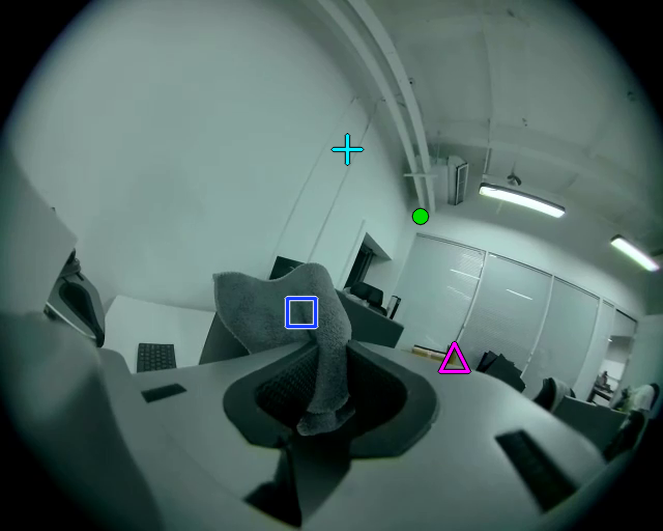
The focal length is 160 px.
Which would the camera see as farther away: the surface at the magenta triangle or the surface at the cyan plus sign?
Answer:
The surface at the magenta triangle
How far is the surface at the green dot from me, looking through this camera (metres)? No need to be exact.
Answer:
2.6m
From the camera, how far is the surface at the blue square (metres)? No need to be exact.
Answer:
0.1m
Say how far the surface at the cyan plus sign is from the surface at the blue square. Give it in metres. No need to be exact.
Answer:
1.5m
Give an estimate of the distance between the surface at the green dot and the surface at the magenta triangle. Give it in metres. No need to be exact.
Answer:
2.3m
